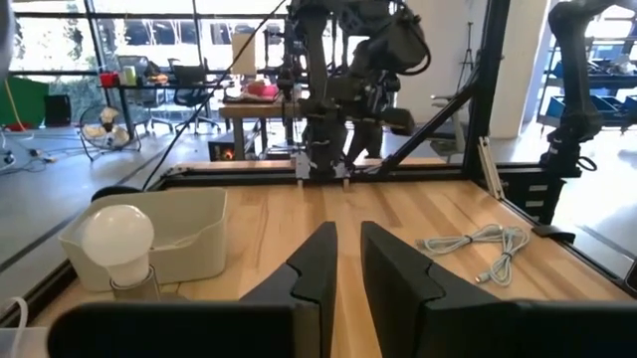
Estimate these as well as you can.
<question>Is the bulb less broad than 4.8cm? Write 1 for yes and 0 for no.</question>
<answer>0</answer>
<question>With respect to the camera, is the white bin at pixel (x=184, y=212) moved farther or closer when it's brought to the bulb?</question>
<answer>Closer.</answer>
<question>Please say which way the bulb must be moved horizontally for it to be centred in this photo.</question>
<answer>Right.</answer>
